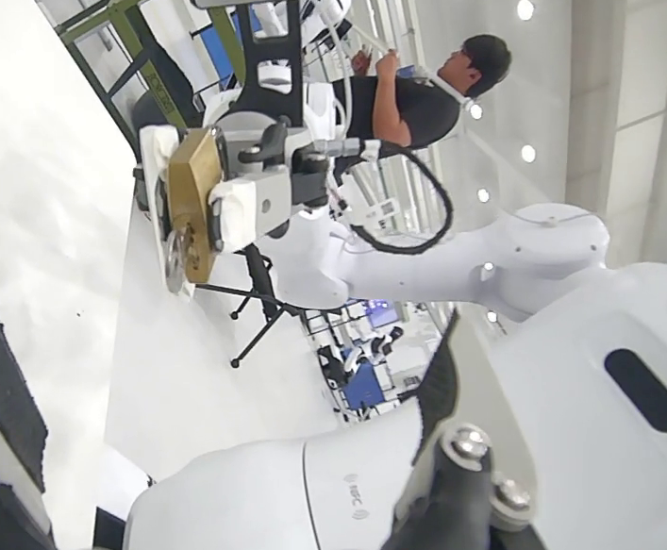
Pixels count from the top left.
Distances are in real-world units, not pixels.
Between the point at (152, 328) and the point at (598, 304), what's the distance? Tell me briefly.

6.0 ft

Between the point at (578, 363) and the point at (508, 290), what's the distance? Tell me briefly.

0.6 ft

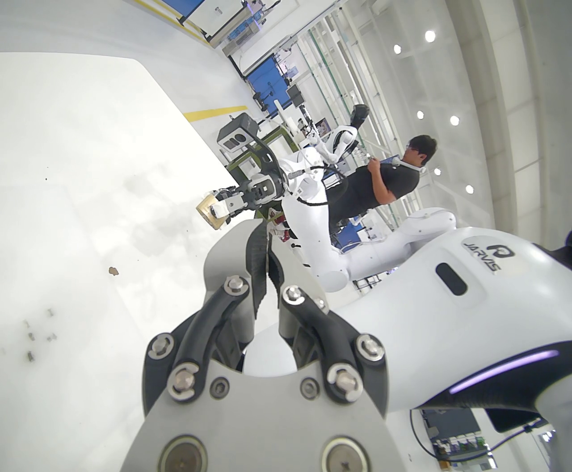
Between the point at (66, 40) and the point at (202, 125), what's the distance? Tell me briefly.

4.3 ft

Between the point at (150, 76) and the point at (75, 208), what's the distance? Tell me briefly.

1.8 ft

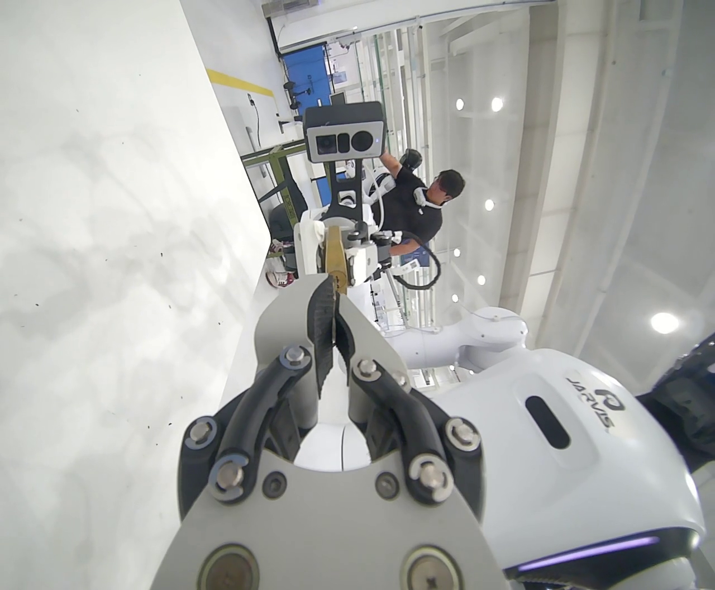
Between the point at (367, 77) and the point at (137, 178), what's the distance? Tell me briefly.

21.1 ft

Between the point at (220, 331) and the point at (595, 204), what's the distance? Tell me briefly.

14.0 ft

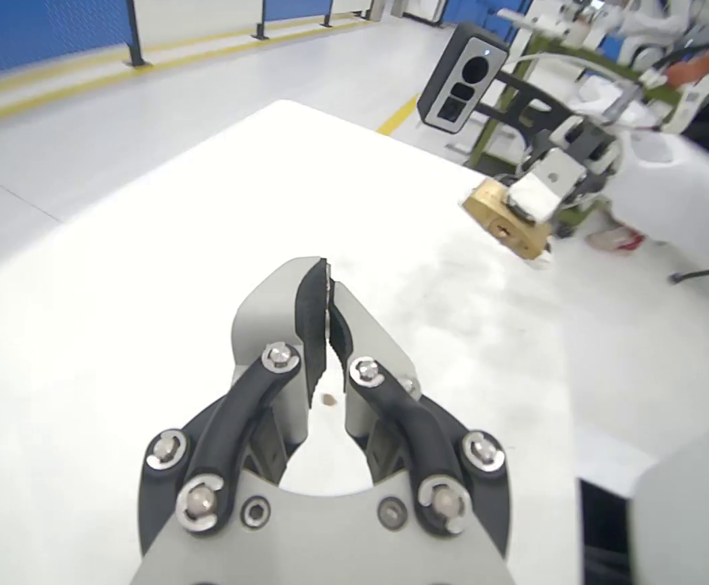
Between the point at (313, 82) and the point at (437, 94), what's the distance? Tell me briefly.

9.4 ft

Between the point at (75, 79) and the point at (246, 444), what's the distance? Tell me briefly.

8.5 ft

